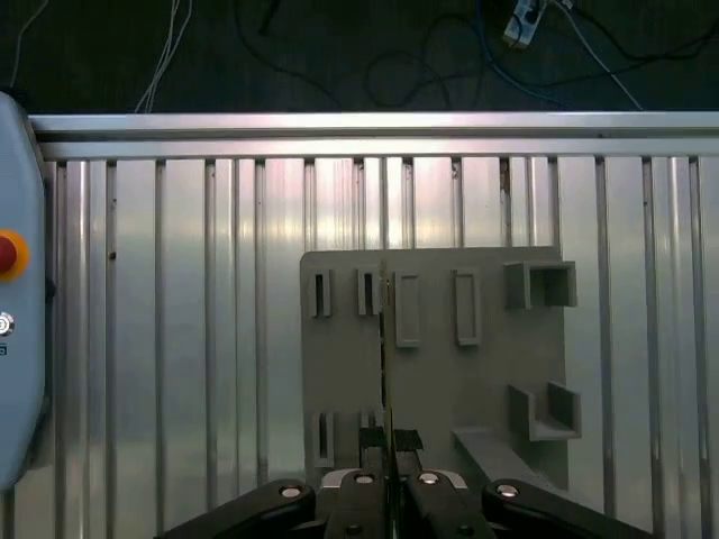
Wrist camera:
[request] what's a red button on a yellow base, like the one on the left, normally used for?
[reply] it's normally used as an emergency stop to shut a machine down quickly.
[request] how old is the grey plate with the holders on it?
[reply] i can't tell its age from a photo.
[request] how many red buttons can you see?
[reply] just one
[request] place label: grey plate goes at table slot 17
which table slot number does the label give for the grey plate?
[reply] the label says the grey plate goes at table slot 17.
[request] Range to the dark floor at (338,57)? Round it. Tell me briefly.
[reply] The z-distance from the camera to the dark floor at (338,57) is 120 centimeters.
